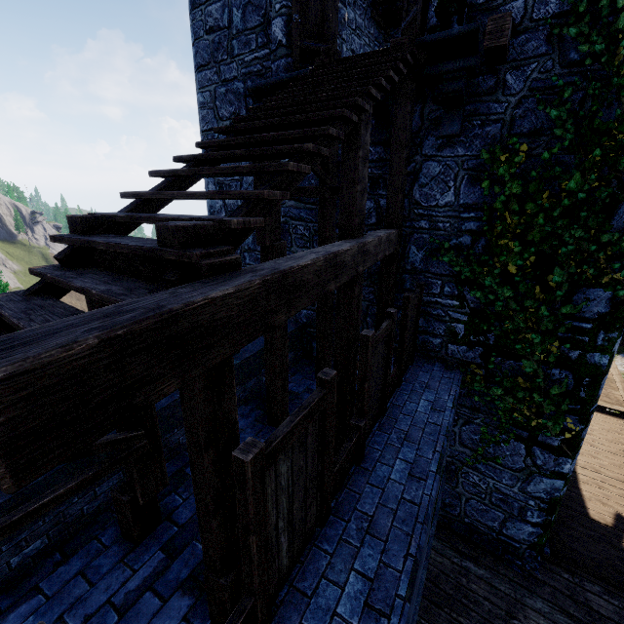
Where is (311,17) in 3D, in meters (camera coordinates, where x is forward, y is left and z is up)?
(6.28, 0.01, 5.93)

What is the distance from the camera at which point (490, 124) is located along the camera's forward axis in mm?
5004

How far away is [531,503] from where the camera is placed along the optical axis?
619cm

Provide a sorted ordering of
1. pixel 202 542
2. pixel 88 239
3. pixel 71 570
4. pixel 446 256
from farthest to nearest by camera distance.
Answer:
pixel 446 256, pixel 71 570, pixel 202 542, pixel 88 239

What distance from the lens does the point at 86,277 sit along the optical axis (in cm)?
233

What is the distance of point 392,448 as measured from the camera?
4.20 m

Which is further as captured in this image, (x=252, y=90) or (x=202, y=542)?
(x=252, y=90)

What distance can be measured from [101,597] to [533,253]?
731cm

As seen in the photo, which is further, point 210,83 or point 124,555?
point 210,83

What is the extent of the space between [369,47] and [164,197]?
13.1 m

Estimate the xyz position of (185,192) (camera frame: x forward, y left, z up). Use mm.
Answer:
(2646, 1071, 1013)

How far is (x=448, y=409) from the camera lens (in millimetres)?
4992

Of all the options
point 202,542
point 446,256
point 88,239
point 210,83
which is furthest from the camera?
point 210,83

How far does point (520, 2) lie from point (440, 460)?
6.49 m

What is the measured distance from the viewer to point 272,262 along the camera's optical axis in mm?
2367

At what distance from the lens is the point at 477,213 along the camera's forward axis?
5430 millimetres

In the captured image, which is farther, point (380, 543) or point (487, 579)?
point (487, 579)

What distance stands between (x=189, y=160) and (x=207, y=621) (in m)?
4.88

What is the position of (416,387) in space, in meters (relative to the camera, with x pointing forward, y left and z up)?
(5.59, -1.88, -1.35)

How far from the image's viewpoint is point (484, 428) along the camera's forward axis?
6281 millimetres

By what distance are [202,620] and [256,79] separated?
9.49m

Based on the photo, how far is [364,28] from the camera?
37.0 ft

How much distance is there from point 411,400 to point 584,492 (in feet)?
23.5
